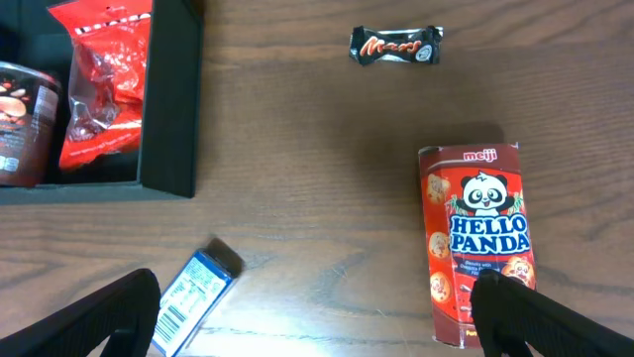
Where would the Hello Panda box near 474,209 land, bottom or top, once the image is given a quarter-turn counterclockwise? Format: JSON
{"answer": "top"}
Should a rope on the Hello Panda box near 474,209 be pulled rightwards to centre it in the frame? Format: JSON
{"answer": "no"}
